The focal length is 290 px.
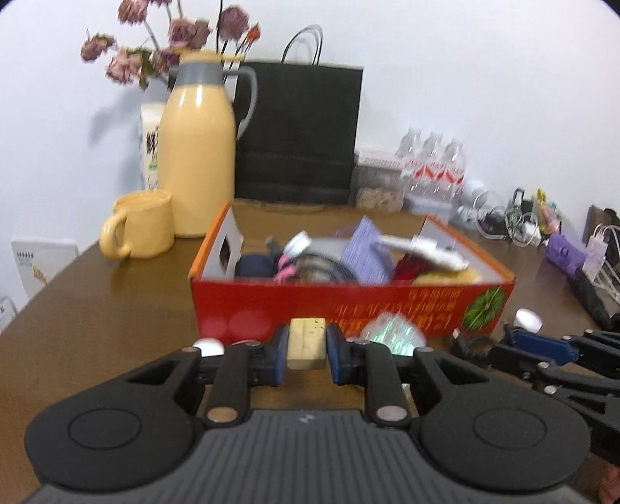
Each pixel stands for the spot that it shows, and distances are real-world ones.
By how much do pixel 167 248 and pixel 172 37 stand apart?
37.2 cm

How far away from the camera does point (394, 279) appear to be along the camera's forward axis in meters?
0.327

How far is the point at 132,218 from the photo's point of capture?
1.141 ft

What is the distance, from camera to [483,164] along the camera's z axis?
27.05 inches

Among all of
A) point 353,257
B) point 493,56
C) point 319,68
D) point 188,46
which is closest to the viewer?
point 353,257

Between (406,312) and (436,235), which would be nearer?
(406,312)

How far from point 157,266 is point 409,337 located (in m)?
0.328

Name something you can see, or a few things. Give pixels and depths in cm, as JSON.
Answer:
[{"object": "crammed red box", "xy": [349, 306], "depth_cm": 23.6}]

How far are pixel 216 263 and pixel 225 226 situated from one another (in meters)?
0.089

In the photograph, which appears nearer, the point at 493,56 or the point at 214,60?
the point at 214,60

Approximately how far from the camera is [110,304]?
10.74 inches

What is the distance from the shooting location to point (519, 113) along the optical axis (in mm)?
613

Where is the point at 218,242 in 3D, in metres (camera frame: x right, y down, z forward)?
(-0.098, -0.017, 0.307)

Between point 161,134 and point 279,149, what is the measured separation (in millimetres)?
242

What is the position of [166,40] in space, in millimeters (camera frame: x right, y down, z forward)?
(-351, -540, 501)

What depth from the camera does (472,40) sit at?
525 millimetres

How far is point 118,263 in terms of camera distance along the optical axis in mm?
354

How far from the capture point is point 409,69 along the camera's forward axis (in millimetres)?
575
